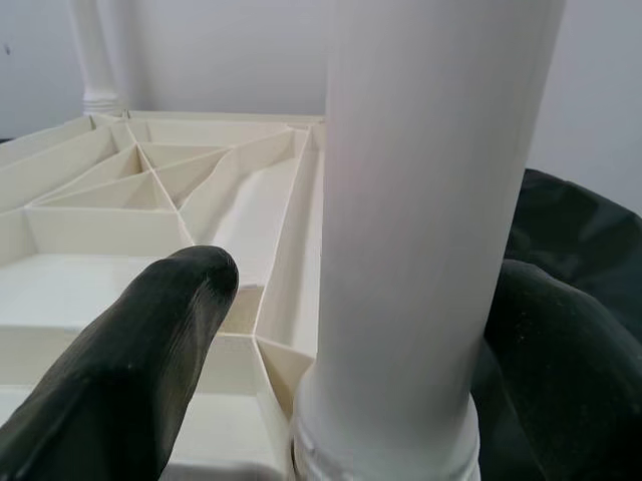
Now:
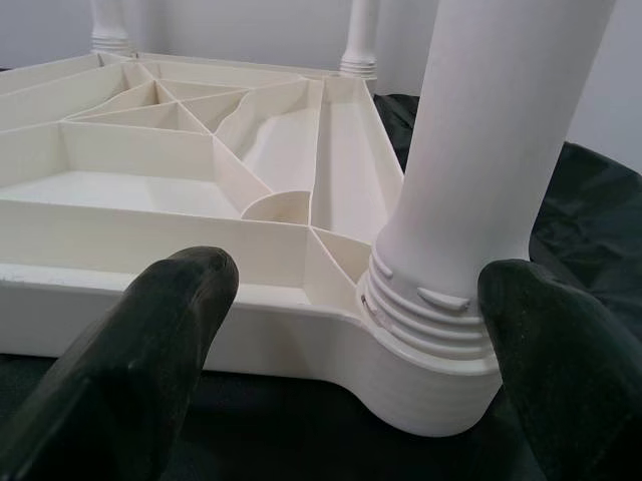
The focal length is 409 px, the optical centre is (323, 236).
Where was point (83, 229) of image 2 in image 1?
[12, 352]
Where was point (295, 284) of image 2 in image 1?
[245, 395]
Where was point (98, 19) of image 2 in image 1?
[89, 82]
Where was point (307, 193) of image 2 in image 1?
[260, 289]
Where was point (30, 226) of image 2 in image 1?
out of view
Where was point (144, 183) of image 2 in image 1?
[111, 265]
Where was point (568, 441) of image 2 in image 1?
on the gripper
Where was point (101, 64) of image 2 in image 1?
[93, 127]
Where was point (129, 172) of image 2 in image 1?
[97, 253]
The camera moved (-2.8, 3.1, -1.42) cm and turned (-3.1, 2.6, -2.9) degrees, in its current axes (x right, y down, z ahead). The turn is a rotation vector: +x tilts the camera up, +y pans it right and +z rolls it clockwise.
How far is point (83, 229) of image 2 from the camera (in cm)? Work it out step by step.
Same point in image 1: (12, 352)
Lens distortion: small
With the camera's turn undone = (12, 352) rotated by (3.1, -2.6, 2.9) degrees = (-19, 316)
Parallax in x = -19 - 83 = -102 px
Pixels from centre = -19 - 323 = -342 px
Depth = (focal length · move right - pixels from centre · move ahead) / parallax = (409 · (-2.8) - (-342) · (-1.42)) / (-102) = (-1145.2 - 485.64) / (-102) = -1630.84 / (-102) = 16.0 cm
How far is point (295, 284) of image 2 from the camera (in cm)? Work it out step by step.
Same point in image 1: (245, 395)
Lens distortion: small
With the camera's turn undone = (245, 395) rotated by (3.1, -2.6, 2.9) degrees = (220, 367)
Parallax in y = 367 - 284 = 83 px
Pixels from centre = 367 - 236 = 131 px
Depth = (focal length · move down - pixels from centre · move ahead) / parallax = (409 · 3.1 - 131 · (-1.42)) / 83 = (1267.9 - (-186.02)) / 83 = 1453.92 / 83 = 17.5 cm
